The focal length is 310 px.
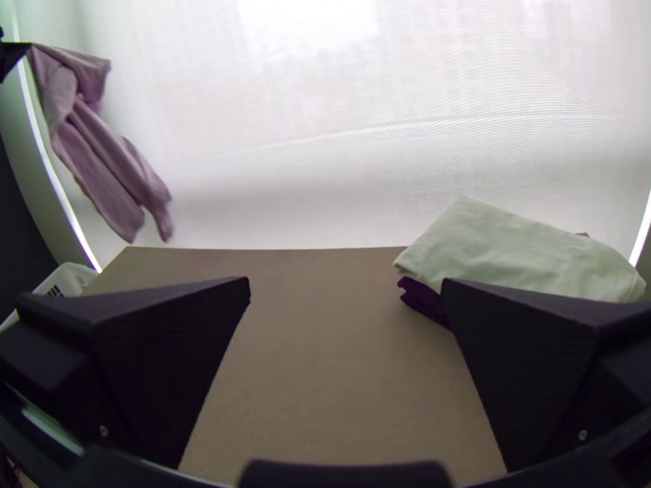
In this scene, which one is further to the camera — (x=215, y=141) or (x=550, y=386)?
(x=215, y=141)

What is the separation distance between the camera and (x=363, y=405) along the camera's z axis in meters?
0.337

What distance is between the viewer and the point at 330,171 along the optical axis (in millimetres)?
590

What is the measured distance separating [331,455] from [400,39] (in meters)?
0.594

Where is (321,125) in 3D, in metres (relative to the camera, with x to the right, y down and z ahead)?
(-0.009, -0.216, 0.538)

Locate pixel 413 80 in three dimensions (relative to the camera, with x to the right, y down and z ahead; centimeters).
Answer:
(14.5, -27.0, 45.0)

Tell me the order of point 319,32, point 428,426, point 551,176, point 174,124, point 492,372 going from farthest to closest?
point 174,124, point 551,176, point 319,32, point 428,426, point 492,372

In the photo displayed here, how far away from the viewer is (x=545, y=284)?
0.270m

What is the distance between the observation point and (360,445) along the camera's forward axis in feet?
0.968

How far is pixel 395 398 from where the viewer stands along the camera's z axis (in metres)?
0.334

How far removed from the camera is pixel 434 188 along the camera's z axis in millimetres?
558

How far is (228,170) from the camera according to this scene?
0.646 meters

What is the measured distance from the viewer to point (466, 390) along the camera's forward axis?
0.313m

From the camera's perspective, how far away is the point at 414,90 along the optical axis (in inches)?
18.13

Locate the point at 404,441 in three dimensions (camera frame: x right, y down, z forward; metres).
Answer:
(0.081, 0.222, 0.285)

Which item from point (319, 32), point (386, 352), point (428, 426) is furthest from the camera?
point (319, 32)

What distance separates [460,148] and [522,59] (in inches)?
8.02

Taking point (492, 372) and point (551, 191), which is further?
point (551, 191)

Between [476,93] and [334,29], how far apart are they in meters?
0.264

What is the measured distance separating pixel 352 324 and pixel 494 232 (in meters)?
0.239

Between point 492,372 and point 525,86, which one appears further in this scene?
point 525,86

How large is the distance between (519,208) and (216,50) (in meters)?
0.678

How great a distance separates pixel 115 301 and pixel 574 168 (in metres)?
0.680
